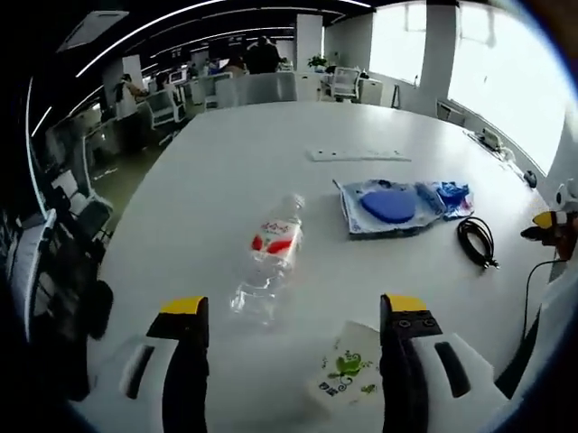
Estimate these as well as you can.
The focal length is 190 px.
What's the camera depth reading for the plastic bottle at x=269, y=258 in centimetres? Round it. Just the number.
Answer:
19
Which of the point at x=250, y=336 and the point at x=323, y=144 is at the greater distance from the camera?
Answer:
point at x=323, y=144
Can you tell how far the white desk at x=227, y=162 is from the camera in centimetres? Round it. Just the number.
Answer:
42
Please tell me the depth of the white packet at x=350, y=373 as seen from the camera. (Unit: centimetres) Round it. Just the number.
Answer:
11
Which of the point at x=436, y=113 and the point at x=340, y=152 is at the greater distance from the camera?
Answer:
point at x=436, y=113
For the point at x=147, y=118 and the point at x=211, y=125, which is farther from the camera?
Answer:
point at x=147, y=118
Compute the depth of the point at x=217, y=78 in camera coordinates. (Unit: centimetres) Round it. Just the number.
Answer:
177
I want to know how far the point at x=147, y=118 is from the white desk at x=227, y=162. (Unit: centimetres) Round it. Just the number.
Answer:
291
